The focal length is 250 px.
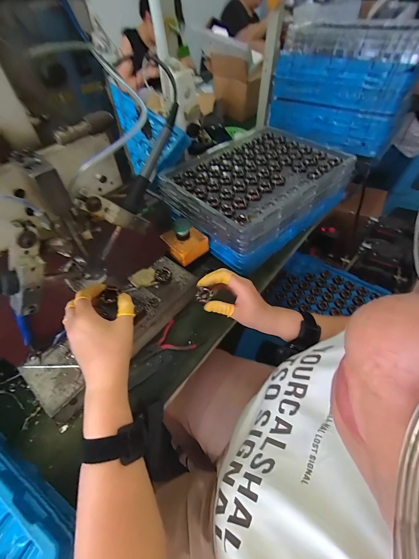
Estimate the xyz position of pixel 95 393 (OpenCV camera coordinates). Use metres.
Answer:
(-0.124, 0.123, 0.275)

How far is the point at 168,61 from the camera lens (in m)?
0.515

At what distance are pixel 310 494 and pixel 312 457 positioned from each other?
28 millimetres

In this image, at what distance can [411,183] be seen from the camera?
1446 millimetres

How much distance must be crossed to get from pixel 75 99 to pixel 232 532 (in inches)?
17.85

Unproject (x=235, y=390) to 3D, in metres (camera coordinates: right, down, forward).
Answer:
(0.053, 0.232, 0.541)

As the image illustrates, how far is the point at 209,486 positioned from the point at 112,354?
34.5 centimetres

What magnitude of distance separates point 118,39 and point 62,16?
1841 mm

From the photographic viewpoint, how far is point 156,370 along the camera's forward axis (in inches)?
16.47

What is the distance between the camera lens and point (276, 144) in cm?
63.7

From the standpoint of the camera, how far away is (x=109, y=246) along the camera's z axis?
30.8 cm

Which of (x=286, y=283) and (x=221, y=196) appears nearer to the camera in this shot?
(x=221, y=196)

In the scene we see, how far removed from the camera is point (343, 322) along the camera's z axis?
44.5cm

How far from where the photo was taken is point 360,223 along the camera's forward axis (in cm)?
110.8

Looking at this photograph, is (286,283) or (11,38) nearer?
(11,38)

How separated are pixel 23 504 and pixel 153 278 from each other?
321mm

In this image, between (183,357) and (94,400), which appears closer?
(94,400)

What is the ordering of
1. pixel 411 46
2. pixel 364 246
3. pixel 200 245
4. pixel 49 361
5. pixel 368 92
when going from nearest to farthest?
pixel 49 361 < pixel 200 245 < pixel 411 46 < pixel 368 92 < pixel 364 246

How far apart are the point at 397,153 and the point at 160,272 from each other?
1.598 meters

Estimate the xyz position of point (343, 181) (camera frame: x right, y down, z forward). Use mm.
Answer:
(299, -220, 568)

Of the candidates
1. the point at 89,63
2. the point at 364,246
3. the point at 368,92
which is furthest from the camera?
the point at 364,246

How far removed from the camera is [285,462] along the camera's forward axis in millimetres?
246

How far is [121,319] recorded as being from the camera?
31.6cm
